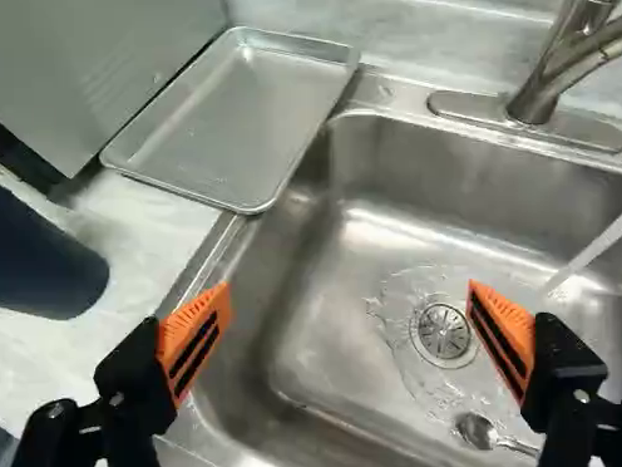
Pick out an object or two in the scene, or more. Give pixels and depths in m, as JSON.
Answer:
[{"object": "empty metal tray", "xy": [235, 118], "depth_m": 0.433}, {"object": "sink", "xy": [361, 257], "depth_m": 0.530}, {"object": "spoon", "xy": [477, 429], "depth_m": 0.399}, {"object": "dark cup", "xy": [13, 236], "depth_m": 0.239}]

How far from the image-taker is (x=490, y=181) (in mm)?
416

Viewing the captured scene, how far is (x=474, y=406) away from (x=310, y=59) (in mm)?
584

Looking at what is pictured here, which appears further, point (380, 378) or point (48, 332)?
point (380, 378)

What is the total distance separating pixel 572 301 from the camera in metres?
0.441

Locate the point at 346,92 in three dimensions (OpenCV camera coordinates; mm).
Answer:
(54, -213, 441)

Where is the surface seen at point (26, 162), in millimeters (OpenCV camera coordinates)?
(-278, -70, 320)

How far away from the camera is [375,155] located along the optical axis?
0.469m

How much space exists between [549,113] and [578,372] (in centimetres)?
37.0

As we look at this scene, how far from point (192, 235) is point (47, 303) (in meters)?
0.130

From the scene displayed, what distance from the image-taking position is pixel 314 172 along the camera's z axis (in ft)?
1.425

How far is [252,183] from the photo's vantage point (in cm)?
36.8

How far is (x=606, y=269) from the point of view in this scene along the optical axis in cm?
41.9

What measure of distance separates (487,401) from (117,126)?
0.618 m

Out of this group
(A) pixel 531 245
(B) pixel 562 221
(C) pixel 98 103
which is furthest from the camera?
(A) pixel 531 245

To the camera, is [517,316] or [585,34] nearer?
[517,316]

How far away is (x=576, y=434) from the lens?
8.5 centimetres

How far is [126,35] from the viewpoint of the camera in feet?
1.192
